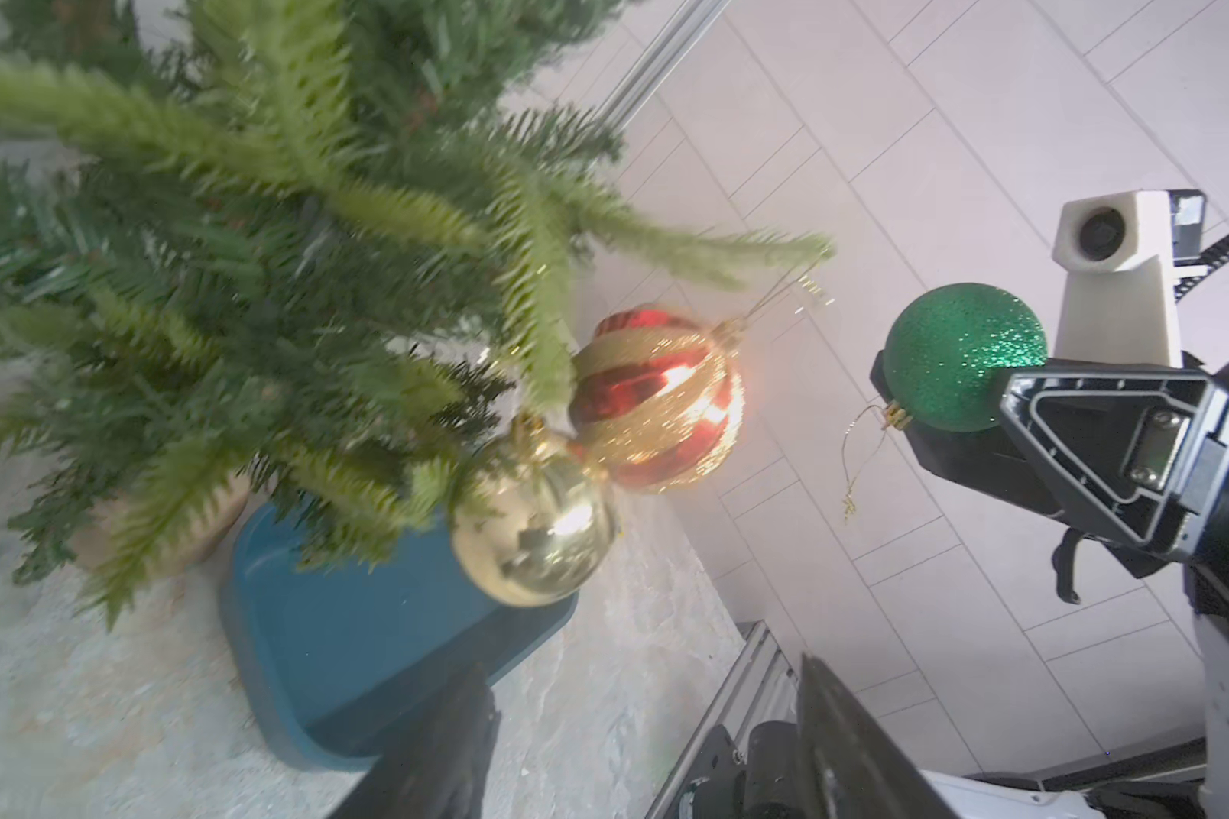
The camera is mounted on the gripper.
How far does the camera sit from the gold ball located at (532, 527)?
15.9 cm
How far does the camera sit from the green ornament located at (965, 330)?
19.2 cm
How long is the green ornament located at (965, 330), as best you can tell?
5.9 cm
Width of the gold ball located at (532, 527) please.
5.1 cm
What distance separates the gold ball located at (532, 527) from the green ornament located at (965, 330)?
16.9 cm
